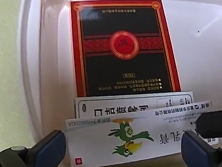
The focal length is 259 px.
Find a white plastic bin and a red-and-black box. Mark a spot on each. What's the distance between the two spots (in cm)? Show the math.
White plastic bin: at (31, 23), depth: about 17.7 cm
Red-and-black box: at (124, 47), depth: about 28.1 cm
Difference in the image plane: about 6.8 cm
Depth difference = 28.1 - 17.7 = 10.4 cm
Total distance = sqrt(difference in the image plane^2 + depth difference^2) = sqrt(6.8^2 + 10.4^2) = 12.4 cm
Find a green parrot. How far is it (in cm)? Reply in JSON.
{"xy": [126, 138], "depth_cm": 19.4}
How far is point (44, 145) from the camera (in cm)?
11.6
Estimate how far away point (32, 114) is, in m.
0.152
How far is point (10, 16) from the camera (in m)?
0.299
